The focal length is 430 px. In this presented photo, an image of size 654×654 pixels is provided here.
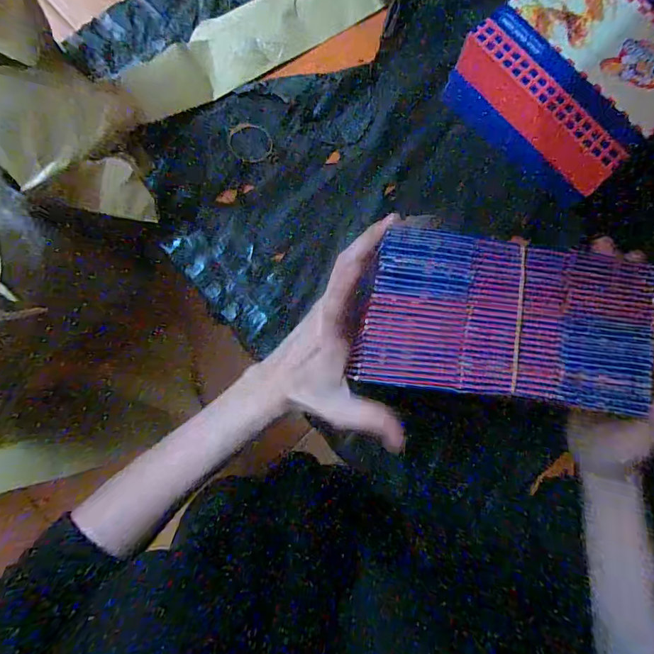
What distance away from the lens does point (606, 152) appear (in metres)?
0.33

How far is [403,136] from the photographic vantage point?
40.0 centimetres

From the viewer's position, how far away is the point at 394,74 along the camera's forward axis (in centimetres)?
40.5

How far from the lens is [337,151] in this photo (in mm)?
410

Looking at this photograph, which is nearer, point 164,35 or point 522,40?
point 522,40

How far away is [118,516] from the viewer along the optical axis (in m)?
0.32

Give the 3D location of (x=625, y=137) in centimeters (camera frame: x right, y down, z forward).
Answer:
(25.4, -16.3, 33.5)

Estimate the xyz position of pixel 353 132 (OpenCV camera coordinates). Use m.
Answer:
(0.026, -0.198, 0.408)

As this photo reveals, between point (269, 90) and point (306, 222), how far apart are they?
0.467 ft

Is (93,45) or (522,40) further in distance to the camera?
(93,45)

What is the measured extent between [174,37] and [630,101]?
1.433 feet

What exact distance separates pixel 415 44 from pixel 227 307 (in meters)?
0.33

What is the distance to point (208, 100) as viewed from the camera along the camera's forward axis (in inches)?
15.56

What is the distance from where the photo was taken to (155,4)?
0.41 meters

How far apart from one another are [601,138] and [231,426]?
37.4cm

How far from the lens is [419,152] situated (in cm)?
39.7

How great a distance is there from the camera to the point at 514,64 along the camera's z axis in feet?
1.10

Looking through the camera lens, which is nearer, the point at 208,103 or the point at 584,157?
the point at 584,157

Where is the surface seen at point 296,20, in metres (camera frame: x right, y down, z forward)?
(-0.033, -0.325, 0.410)

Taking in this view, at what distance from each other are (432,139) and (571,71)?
0.427ft

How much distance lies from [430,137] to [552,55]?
123 millimetres
